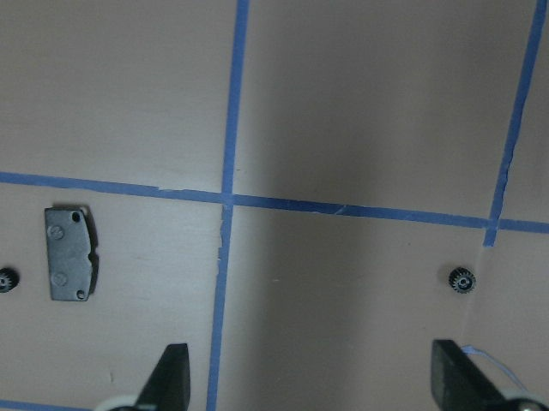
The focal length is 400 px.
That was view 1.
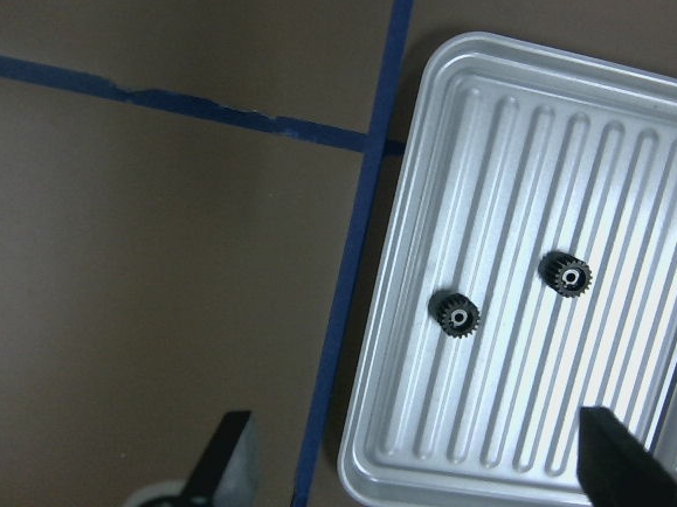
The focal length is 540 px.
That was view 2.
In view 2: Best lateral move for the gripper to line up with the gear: right.
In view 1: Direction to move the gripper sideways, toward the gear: right.
